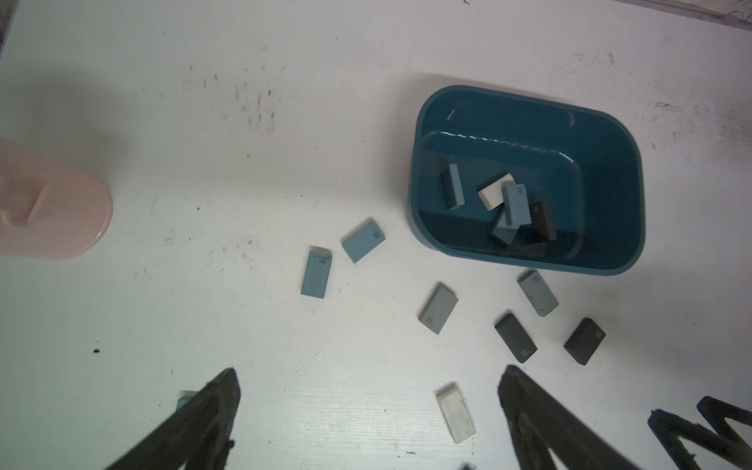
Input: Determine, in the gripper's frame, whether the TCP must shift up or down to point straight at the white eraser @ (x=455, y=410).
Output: down
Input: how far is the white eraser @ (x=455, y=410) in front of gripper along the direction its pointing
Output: 0.104 metres
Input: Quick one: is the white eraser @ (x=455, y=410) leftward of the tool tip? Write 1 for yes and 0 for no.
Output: 0
